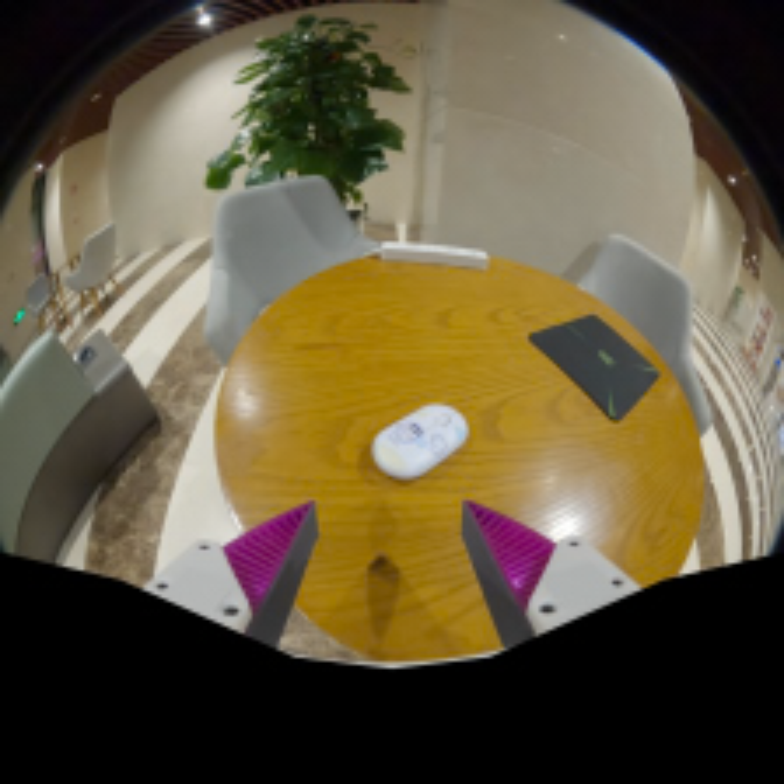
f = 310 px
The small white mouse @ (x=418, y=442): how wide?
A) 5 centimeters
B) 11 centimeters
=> A
